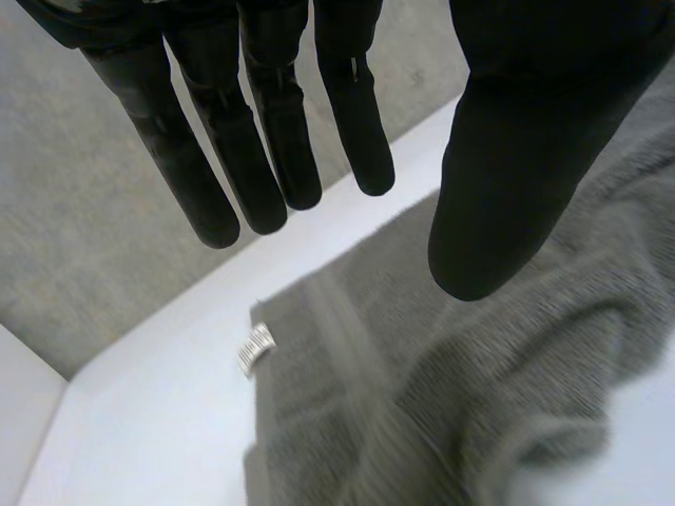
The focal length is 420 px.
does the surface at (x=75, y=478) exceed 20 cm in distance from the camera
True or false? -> True.
